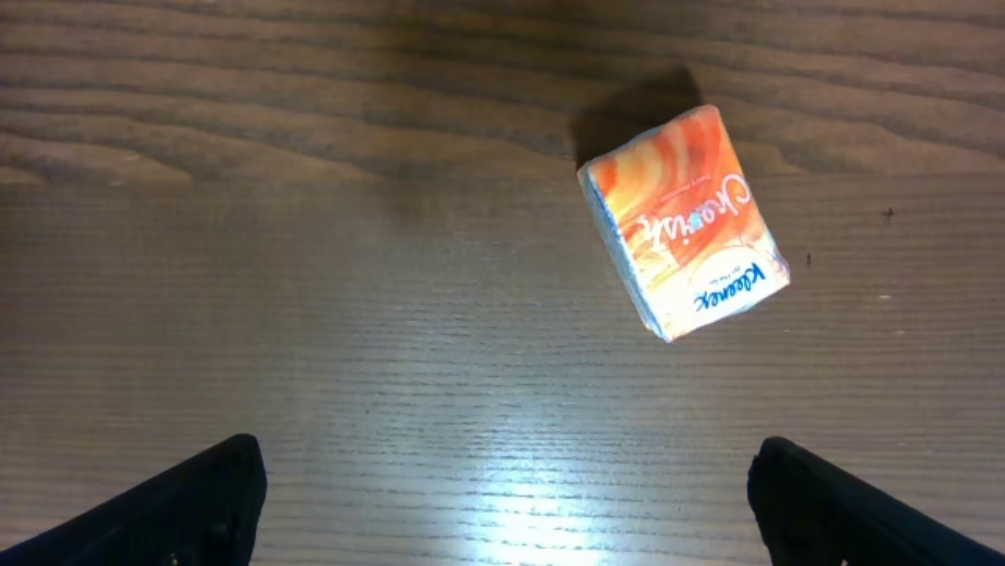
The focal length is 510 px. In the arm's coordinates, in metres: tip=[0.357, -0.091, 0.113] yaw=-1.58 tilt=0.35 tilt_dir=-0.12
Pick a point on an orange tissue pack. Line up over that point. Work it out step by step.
Orange tissue pack: at (688, 241)
Going straight down, the gripper lands at: (493, 333)
Offset right in the image ≈ 0.069 m
Offset up in the image ≈ 0.041 m
Image right, in the arm's axes = (cos(yaw), sin(yaw)) = (cos(-1.58), sin(-1.58)) = (-0.009, -1.000)
Image up, in the arm's axes = (-sin(yaw), cos(yaw)) = (1.000, -0.009)
Move = offset right × image right + offset up × image up = 0.069 × (-0.009, -1.000) + 0.041 × (1.000, -0.009) = (0.040, -0.069) m
Target = tip + move = (0.357, -0.091) + (0.040, -0.069) = (0.397, -0.160) m
Distance to move = √(0.040² + (-0.069)²) = 0.080 m
Lined up before moving (within 0.02 m)? 0.080 ≥ 0.02, so no
